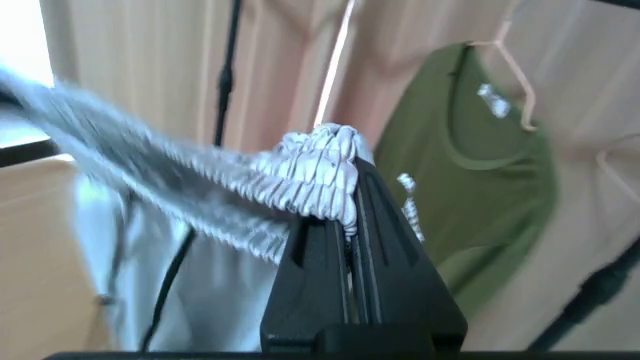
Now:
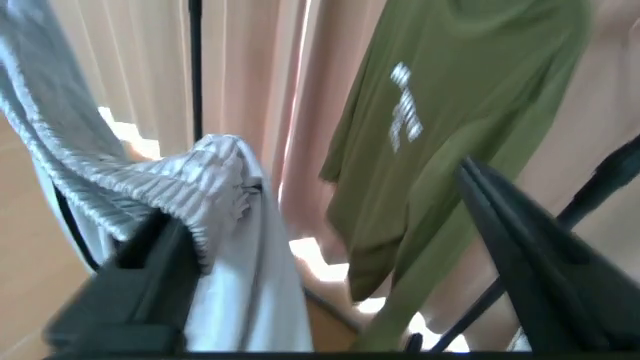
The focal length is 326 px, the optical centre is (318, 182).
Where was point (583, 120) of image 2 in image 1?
[565, 228]
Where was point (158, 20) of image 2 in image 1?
[182, 104]
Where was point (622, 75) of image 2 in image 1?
[595, 193]
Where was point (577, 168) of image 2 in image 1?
[563, 269]
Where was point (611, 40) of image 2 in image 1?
[583, 165]
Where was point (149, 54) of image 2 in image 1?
[169, 130]
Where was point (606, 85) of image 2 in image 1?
[582, 200]
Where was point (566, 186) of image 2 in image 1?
[555, 285]
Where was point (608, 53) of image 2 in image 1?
[581, 175]
